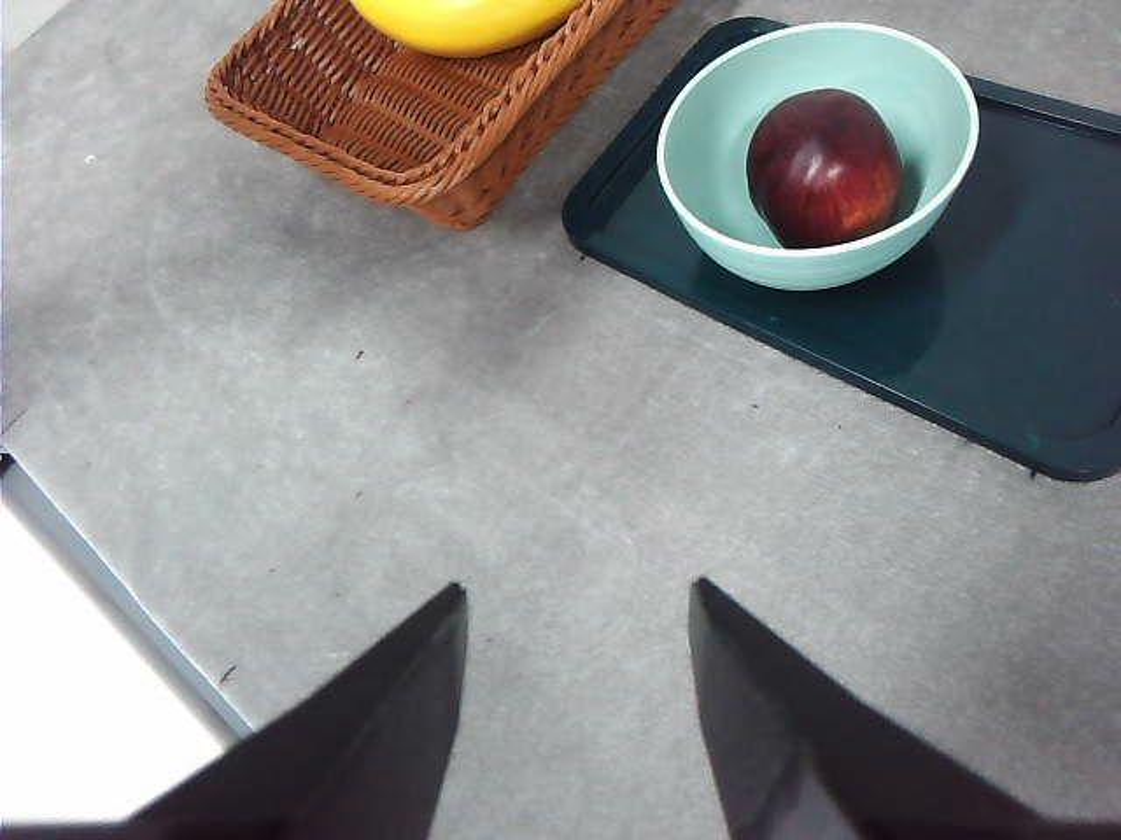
the teal bowl at (916, 88) width, estimated: 0.116 m.
depth to the dark tray at (987, 333): 0.314 m.
lens-to-wicker basket at (477, 139) distance: 0.354 m.
depth reading for the teal bowl at (916, 88): 0.318 m.
